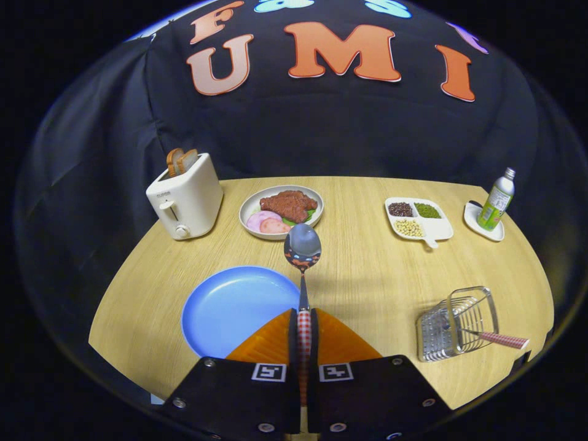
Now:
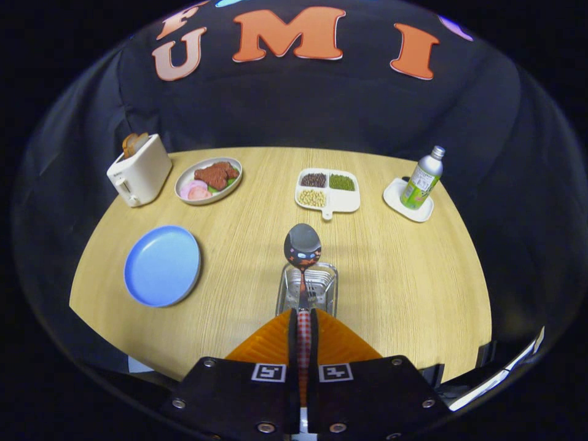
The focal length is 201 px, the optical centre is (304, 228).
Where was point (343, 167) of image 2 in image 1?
[418, 195]
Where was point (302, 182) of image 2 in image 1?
[391, 212]
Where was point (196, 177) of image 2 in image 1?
[264, 207]
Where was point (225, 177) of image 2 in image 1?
[304, 207]
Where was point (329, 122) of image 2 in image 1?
[390, 149]
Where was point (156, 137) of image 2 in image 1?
[206, 156]
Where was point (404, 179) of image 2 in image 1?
[472, 203]
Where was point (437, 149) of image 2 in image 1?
[510, 170]
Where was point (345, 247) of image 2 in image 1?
[454, 274]
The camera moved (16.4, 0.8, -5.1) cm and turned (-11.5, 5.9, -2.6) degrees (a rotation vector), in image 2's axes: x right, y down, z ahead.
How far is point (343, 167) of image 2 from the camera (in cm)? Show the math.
In image 1: (418, 195)
Lens distortion: too large to triangulate
Estimated depth ≈ 55.1 cm
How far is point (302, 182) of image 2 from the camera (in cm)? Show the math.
In image 1: (391, 212)
Lens distortion: too large to triangulate
Estimated depth ≈ 48.2 cm
